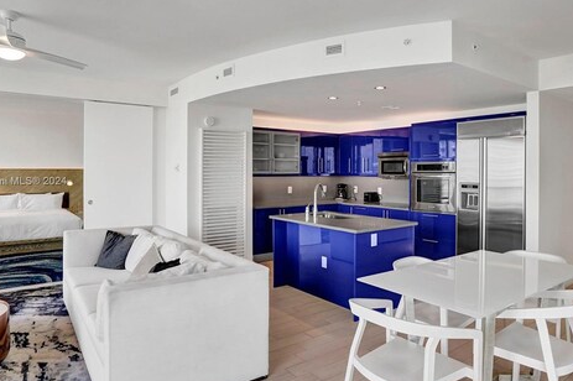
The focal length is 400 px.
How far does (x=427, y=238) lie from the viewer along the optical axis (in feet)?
19.2

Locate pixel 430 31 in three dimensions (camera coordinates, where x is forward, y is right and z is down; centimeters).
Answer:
(303, 112, -124)

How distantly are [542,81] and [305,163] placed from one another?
4.27 meters

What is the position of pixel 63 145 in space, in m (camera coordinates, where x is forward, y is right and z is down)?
(8.10, -4.39, -0.90)

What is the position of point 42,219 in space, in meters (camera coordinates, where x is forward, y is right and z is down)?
(6.96, -4.10, 0.49)

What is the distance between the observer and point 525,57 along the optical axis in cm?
388

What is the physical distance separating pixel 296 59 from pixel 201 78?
1617 millimetres

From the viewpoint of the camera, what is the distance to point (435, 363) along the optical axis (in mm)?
1933

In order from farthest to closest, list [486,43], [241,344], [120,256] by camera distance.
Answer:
[120,256] > [486,43] > [241,344]

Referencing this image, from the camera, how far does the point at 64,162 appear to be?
815cm

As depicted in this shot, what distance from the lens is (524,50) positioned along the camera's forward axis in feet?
12.1

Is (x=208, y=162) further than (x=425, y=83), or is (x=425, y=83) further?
(x=208, y=162)

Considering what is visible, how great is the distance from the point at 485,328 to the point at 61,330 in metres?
3.47

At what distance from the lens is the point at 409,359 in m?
2.09

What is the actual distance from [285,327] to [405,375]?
75.1 inches

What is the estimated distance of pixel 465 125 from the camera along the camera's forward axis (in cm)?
534

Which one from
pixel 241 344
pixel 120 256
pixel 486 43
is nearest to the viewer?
pixel 241 344

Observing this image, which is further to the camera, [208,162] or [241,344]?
[208,162]

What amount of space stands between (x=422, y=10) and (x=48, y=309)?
4.46 meters

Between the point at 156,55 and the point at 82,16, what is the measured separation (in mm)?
1020

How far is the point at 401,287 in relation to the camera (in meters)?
2.25

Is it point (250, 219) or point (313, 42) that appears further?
point (250, 219)

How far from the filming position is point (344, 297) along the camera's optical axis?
4.16 m
